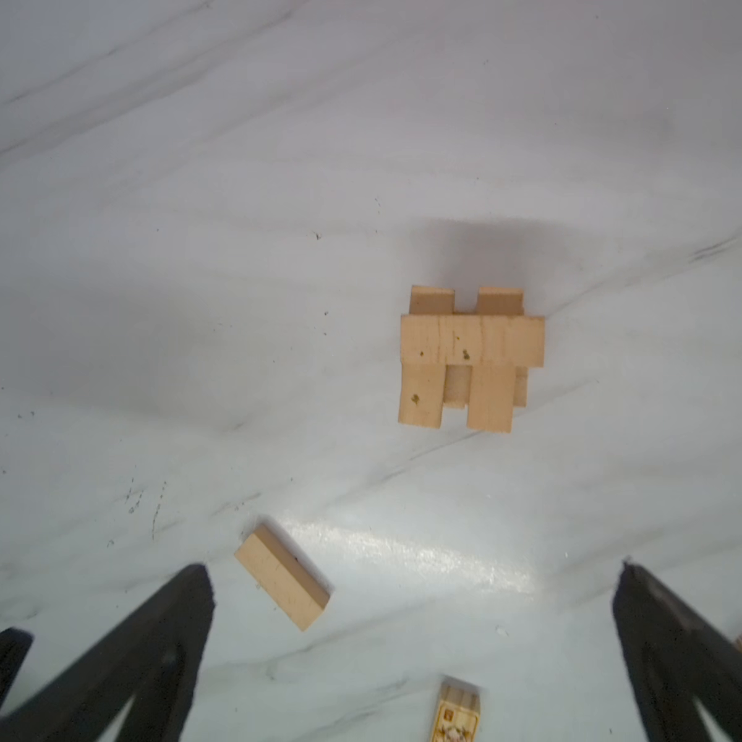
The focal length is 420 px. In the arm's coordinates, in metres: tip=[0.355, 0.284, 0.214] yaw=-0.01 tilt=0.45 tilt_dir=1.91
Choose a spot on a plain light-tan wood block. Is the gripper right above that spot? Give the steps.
Plain light-tan wood block: at (274, 567)
Where the gripper would land: (454, 416)
Error right in the image ≈ -0.131 m
Error up in the image ≈ -0.108 m
Image right, in the arm's axes = (cos(yaw), sin(yaw)) = (cos(-0.01), sin(-0.01)) = (1.000, -0.010)
Image up, in the arm's axes = (-sin(yaw), cos(yaw)) = (0.010, 1.000)
Move = error right × image right + error up × image up = -0.131 × (1.000, -0.010) + (-0.108) × (0.010, 1.000) = (-0.132, -0.107) m
Target = tip + move = (0.355, 0.284) + (-0.132, -0.107) = (0.223, 0.177) m
Distance to move = √((-0.132)² + (-0.107)²) = 0.170 m
Lined up (within 0.02 m)? 0.170 ≥ 0.02, so no
